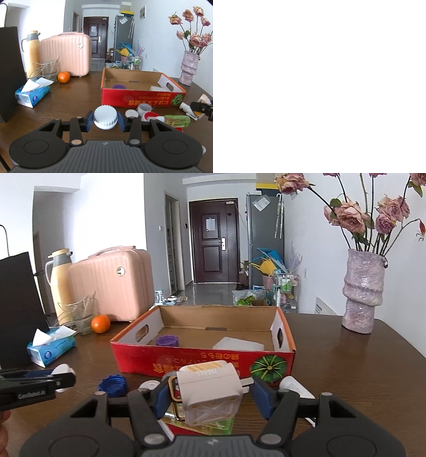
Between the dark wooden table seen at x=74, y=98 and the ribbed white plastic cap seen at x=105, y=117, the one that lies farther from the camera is the dark wooden table.
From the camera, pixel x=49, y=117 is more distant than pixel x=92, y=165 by 22.4 cm.
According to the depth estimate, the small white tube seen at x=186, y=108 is 28.7 cm from the camera.
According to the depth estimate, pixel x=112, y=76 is 51.6 cm from the camera.
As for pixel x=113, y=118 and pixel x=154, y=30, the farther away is pixel x=154, y=30.
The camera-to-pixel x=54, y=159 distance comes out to 3.9 cm.
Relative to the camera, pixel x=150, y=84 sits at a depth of 50.8 cm.
